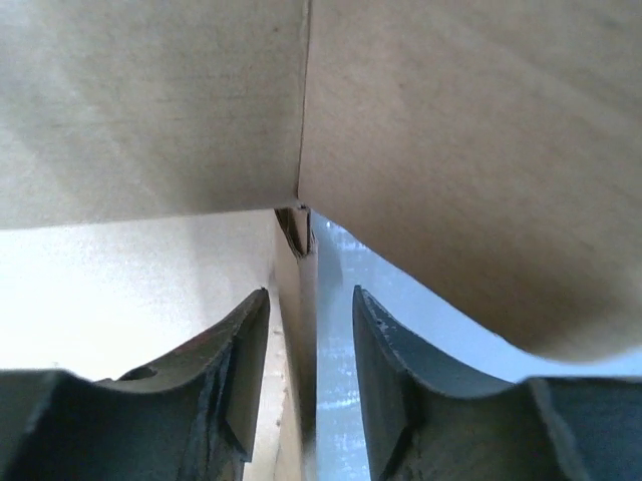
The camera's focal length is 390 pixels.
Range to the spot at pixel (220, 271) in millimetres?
Maybe 153 millimetres.

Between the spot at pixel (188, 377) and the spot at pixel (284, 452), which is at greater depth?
The spot at pixel (284, 452) is farther.

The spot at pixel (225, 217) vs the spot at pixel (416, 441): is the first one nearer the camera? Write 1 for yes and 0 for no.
0

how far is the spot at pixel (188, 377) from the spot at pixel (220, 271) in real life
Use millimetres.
Somewhere around 85 millimetres.

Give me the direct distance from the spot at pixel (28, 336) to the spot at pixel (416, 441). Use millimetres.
Estimated: 156 millimetres.

